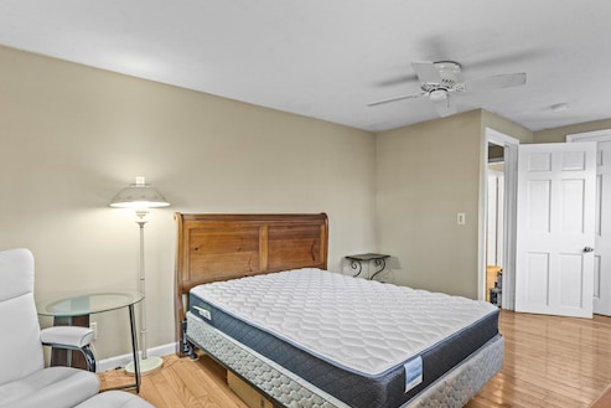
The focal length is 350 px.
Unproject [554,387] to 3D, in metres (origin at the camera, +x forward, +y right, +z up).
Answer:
(2.41, 1.77, -1.30)

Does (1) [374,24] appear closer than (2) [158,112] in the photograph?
Yes

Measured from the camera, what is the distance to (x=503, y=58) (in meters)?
2.53

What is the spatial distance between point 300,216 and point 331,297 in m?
1.45

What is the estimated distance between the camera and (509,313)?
13.9 feet

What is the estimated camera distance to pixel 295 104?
375cm

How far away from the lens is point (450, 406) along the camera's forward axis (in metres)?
1.83

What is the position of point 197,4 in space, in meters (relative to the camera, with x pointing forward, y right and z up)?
(1.95, -0.57, 1.07)

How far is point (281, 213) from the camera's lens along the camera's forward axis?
3.94 metres

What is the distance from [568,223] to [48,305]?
5.14 metres

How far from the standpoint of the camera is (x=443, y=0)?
6.13 feet

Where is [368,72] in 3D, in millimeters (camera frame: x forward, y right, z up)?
(2859, 511, 1048)

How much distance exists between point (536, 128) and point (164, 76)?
4.50m

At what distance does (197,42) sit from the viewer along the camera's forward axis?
7.85 ft

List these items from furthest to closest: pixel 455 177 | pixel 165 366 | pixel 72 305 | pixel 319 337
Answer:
1. pixel 455 177
2. pixel 165 366
3. pixel 72 305
4. pixel 319 337

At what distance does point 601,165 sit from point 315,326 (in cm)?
429

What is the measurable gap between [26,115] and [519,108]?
4.45 meters

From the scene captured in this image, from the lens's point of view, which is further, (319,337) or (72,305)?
(72,305)

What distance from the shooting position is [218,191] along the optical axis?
3.48 meters

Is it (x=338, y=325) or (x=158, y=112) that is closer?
(x=338, y=325)

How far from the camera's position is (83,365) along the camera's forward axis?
7.75 ft

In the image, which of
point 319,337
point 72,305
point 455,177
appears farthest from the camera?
point 455,177

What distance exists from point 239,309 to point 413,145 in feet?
10.3
